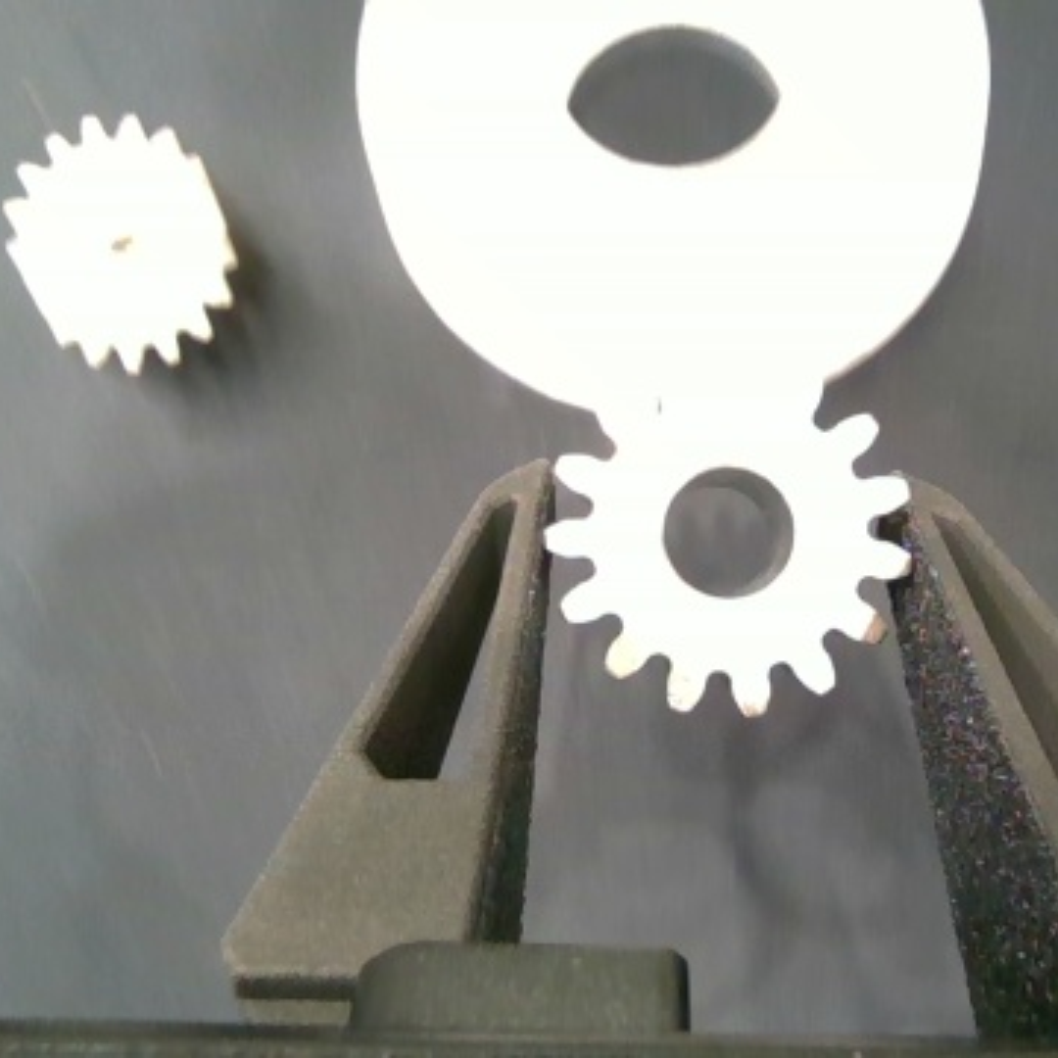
true width of the small silvery planetary gear at (119, 245) ... 4.2 centimeters.
the small silvery planetary gear at (119, 245) distance to camera ... 19.6 centimeters.
